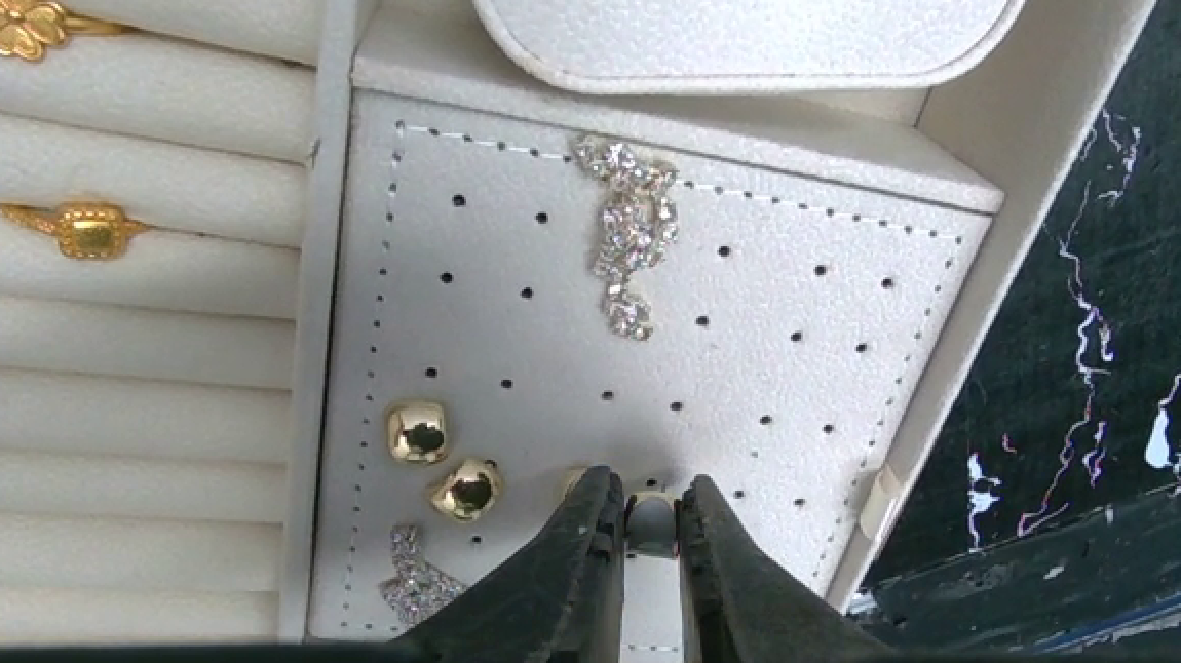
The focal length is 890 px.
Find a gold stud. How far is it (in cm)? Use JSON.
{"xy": [471, 487], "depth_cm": 14.9}
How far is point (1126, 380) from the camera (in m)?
0.276
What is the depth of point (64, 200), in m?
0.119
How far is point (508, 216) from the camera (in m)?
0.127
